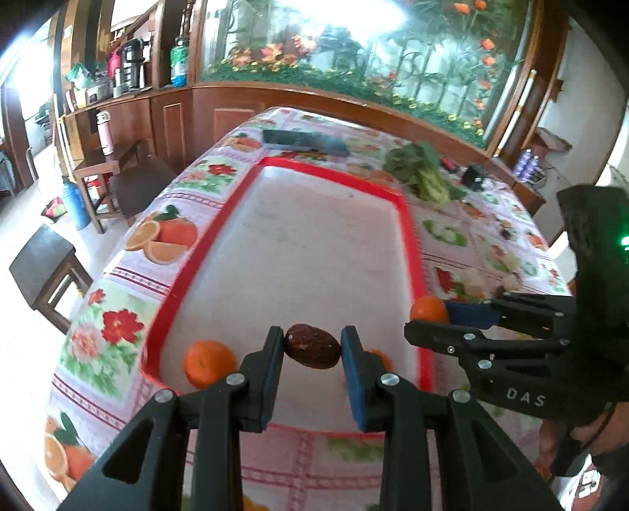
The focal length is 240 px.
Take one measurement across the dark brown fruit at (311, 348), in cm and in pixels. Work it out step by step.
Real size ≈ 2.1 cm
Edges: (306, 367), (317, 327)
Apparent size = √((317 − 306)² + (367 − 327)²) = 41 px
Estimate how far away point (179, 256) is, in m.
0.203
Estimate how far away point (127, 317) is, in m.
0.154
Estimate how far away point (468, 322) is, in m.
0.149
